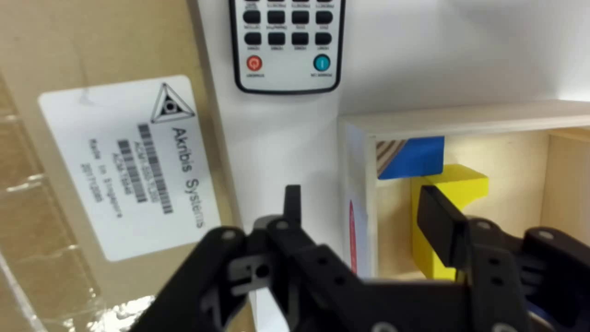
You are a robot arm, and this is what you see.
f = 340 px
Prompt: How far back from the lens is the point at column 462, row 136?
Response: about 20 cm

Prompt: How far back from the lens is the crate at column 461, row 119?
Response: about 17 cm

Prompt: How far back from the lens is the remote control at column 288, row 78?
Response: about 17 cm

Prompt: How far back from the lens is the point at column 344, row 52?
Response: about 18 cm

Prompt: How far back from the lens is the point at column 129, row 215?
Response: about 14 cm

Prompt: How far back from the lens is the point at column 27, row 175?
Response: about 12 cm

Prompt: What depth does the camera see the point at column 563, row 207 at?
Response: about 21 cm

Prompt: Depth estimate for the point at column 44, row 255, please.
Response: about 14 cm

